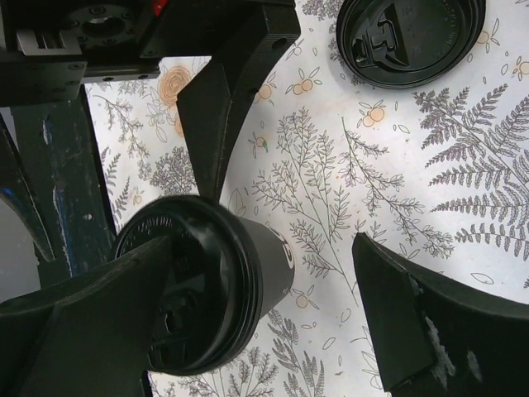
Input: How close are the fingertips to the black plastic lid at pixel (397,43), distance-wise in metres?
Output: 0.18
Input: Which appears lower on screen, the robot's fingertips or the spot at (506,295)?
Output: the spot at (506,295)
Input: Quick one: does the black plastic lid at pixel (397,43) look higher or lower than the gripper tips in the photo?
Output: higher
